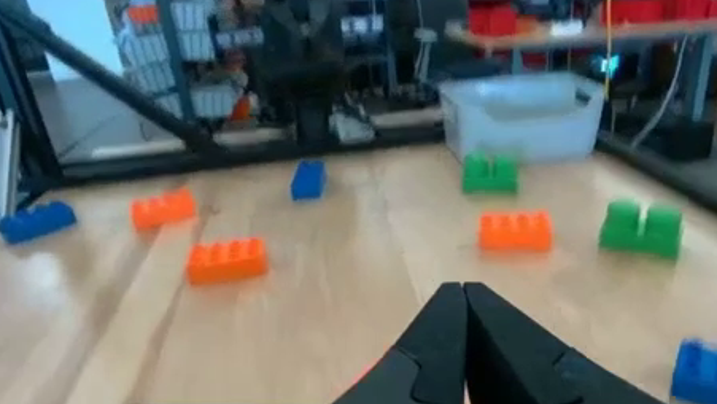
When the spot at pixel (259, 54) and the spot at pixel (170, 42) are compared by camera distance, the farther is the spot at pixel (170, 42).
Comparing the spot at pixel (546, 365) with the spot at pixel (374, 18), the object at greater depth is the spot at pixel (374, 18).
From where the picture was taken, the spot at pixel (590, 328) is about 0.336 m away.
The spot at pixel (665, 293) sits 0.360 m from the camera.
In camera coordinates, the spot at pixel (302, 295) has a depth of 0.414 m.
